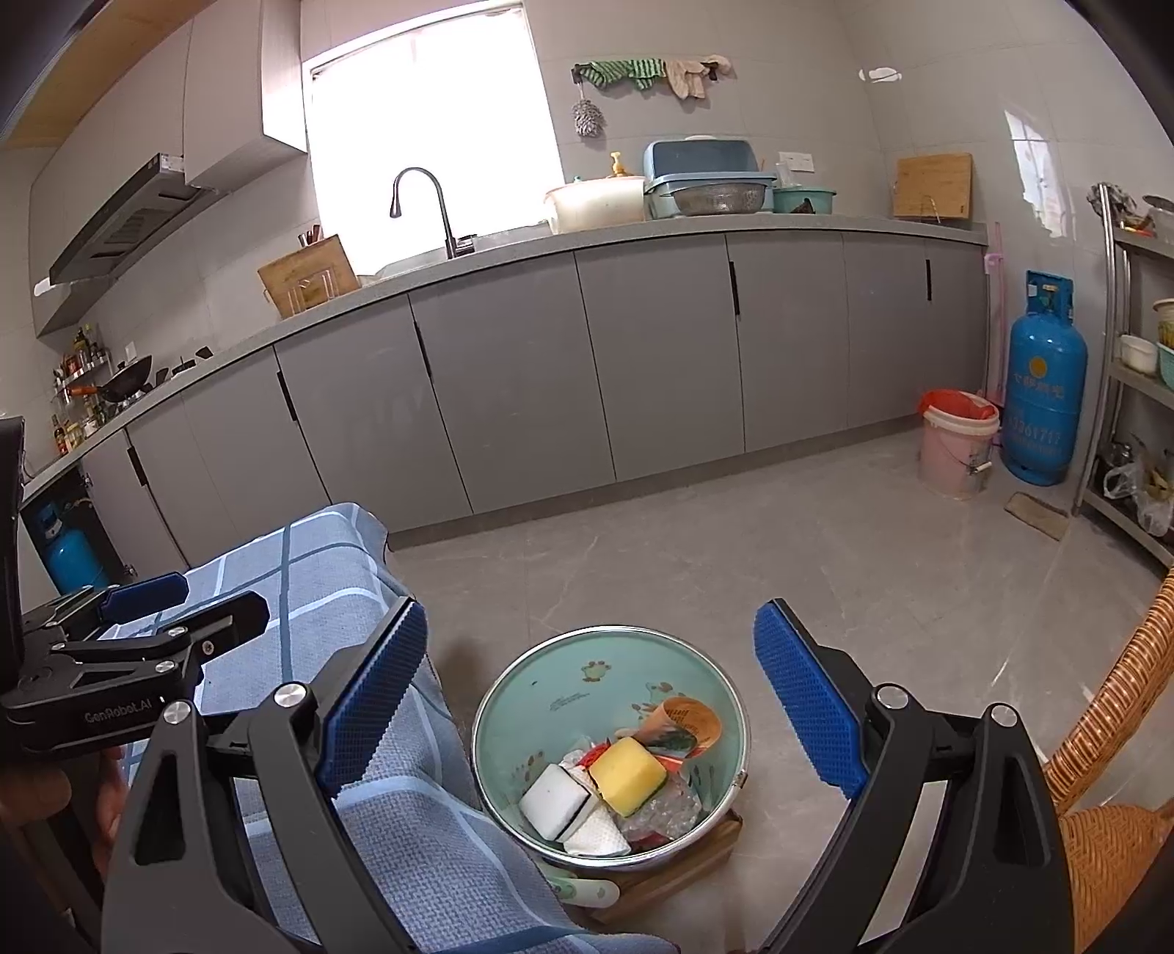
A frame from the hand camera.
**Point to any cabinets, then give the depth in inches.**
x=587, y=367, 45 inches

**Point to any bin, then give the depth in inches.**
x=512, y=690, 15 inches

